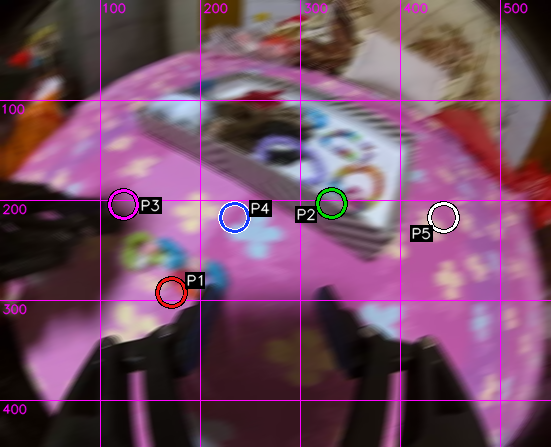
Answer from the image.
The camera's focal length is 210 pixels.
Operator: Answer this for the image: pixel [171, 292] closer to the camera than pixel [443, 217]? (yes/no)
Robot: Yes.
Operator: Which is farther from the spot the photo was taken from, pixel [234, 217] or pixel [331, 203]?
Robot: pixel [234, 217]
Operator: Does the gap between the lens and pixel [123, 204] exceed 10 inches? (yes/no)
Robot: No.
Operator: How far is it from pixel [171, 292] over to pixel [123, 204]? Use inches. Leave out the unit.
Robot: 4
